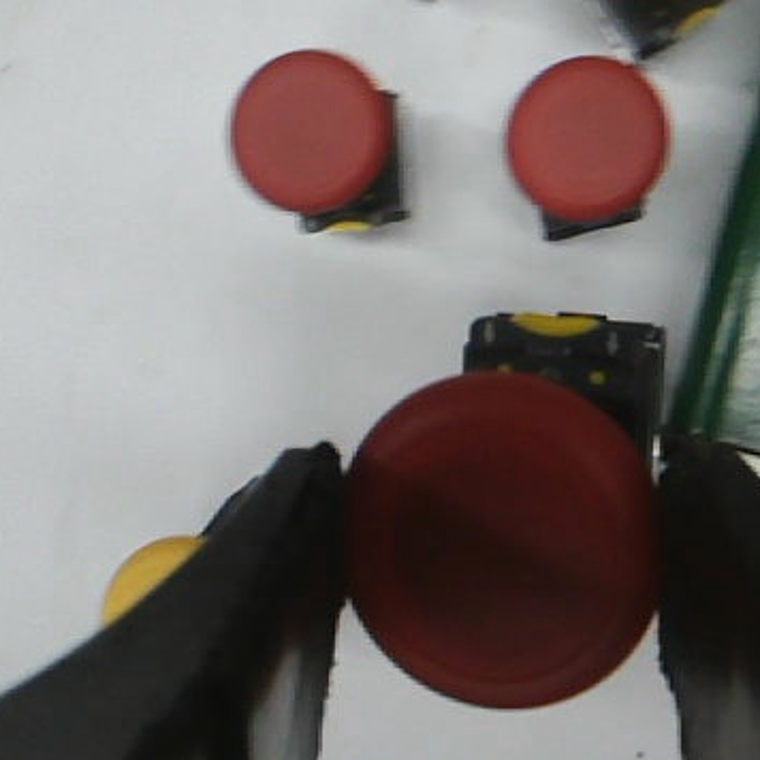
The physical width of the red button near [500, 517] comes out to 4 cm.
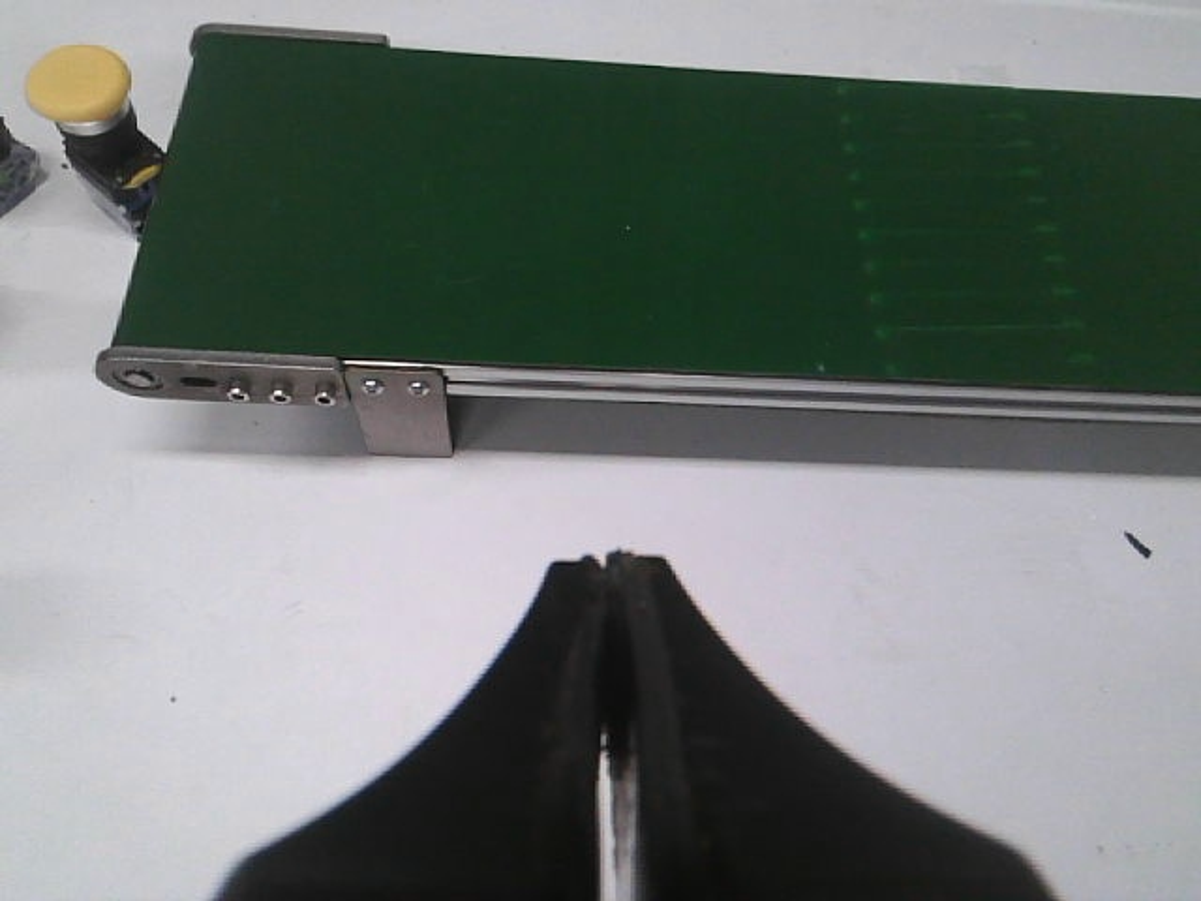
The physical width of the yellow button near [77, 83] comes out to 4 cm.
